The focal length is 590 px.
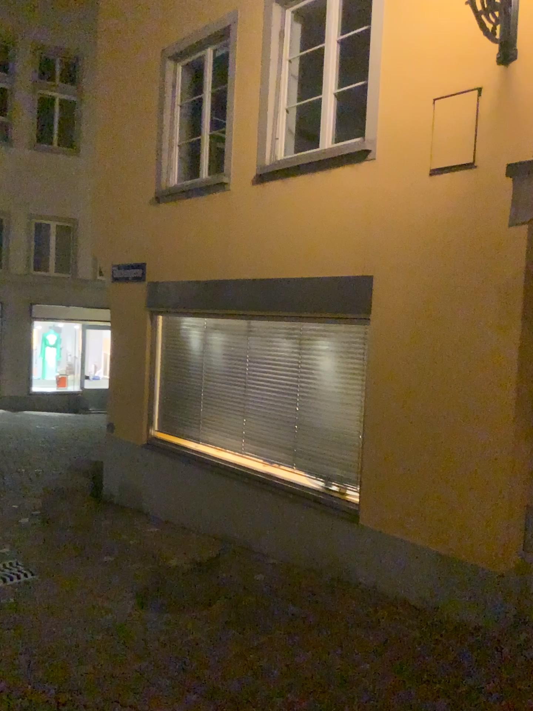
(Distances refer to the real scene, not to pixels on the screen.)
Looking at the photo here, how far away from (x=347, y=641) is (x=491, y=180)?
116 inches

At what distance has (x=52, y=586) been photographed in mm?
4383

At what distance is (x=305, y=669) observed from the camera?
3.23m

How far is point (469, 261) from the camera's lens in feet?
12.4

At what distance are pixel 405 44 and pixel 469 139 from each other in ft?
3.07

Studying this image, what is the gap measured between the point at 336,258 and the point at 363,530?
6.79 feet

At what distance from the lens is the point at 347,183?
14.9ft

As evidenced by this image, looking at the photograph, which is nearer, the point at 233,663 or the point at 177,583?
the point at 233,663

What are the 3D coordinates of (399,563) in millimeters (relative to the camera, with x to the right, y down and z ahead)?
(941, 1512, 4141)

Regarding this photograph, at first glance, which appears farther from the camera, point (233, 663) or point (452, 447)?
point (452, 447)

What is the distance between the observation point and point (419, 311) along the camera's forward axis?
4.06 m

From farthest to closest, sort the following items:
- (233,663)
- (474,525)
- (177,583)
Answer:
1. (177,583)
2. (474,525)
3. (233,663)

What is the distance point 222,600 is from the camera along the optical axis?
13.6ft

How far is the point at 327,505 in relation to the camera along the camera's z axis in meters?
4.73

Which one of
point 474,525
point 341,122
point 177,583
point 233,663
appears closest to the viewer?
point 233,663

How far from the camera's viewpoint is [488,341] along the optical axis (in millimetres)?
3686

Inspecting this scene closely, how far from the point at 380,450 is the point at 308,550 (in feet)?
3.75

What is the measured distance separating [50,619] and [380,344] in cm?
290

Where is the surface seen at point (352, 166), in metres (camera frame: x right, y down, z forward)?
(0.67, -1.38, 4.52)

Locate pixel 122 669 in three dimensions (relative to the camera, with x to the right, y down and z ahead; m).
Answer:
(-0.79, 1.78, 3.27)

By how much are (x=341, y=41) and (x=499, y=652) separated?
4441 millimetres

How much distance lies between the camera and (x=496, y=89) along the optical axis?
144 inches
